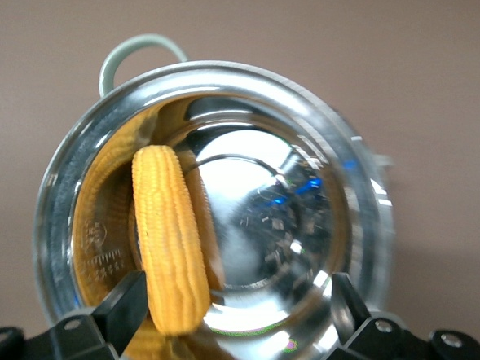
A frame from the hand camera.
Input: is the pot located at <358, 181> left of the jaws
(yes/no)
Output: No
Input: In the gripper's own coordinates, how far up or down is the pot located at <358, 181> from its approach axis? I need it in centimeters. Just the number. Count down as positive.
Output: -4.5
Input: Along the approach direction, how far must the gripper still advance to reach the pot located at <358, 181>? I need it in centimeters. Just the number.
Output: 4.5
